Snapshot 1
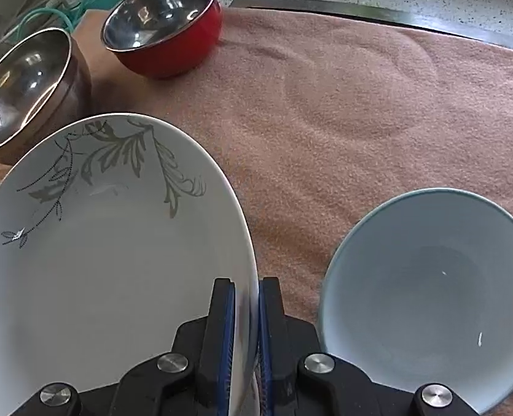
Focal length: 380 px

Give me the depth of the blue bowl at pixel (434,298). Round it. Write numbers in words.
eighteen centimetres

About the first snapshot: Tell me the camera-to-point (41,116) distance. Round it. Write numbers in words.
twenty-six centimetres

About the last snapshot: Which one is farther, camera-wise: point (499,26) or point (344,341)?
point (499,26)

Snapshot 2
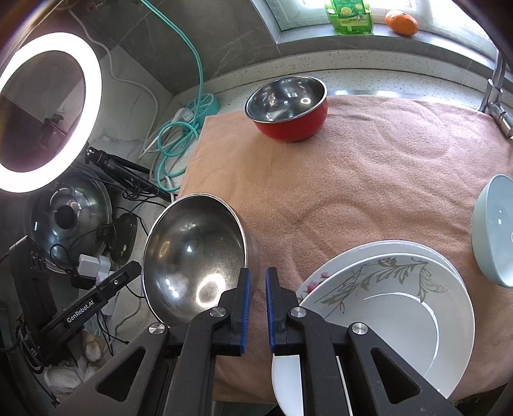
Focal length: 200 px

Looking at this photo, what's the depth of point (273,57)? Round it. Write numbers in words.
thirty-three centimetres

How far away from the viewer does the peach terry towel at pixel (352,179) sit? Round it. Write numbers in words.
twenty centimetres

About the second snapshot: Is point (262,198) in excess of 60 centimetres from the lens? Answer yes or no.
no

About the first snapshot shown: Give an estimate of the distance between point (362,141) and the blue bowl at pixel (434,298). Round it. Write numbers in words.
twelve centimetres

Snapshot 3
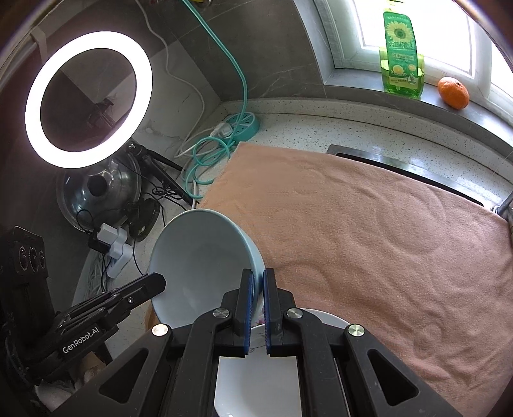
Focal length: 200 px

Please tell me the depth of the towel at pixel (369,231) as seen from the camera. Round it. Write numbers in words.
twenty-four centimetres

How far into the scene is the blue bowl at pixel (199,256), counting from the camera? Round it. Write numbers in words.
seventeen centimetres

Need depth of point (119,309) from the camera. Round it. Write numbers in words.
eleven centimetres

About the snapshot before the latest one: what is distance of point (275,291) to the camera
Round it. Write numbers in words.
ten centimetres

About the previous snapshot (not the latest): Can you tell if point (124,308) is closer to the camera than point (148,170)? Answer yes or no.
yes

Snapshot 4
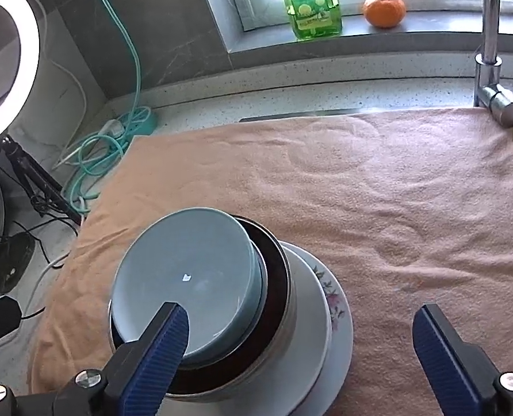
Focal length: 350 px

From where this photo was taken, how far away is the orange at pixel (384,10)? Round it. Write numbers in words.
fifty centimetres

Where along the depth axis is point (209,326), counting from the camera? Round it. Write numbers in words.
twenty centimetres

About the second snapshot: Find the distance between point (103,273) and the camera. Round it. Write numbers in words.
thirty-six centimetres

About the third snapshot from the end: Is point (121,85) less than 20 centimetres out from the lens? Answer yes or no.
no

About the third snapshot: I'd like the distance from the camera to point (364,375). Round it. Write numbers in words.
four centimetres

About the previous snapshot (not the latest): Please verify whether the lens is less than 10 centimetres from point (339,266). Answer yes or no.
no

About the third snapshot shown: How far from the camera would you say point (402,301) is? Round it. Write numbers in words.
eighteen centimetres

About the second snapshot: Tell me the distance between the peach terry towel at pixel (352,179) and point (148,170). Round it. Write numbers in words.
forty-six centimetres

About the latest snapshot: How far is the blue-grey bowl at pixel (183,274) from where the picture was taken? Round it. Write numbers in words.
twenty-four centimetres

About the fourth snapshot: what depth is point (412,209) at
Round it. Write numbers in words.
thirty-four centimetres

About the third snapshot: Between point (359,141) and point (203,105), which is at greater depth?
point (203,105)

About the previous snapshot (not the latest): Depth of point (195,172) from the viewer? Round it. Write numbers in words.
fifty-one centimetres

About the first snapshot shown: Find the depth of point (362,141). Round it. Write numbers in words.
twenty-five centimetres

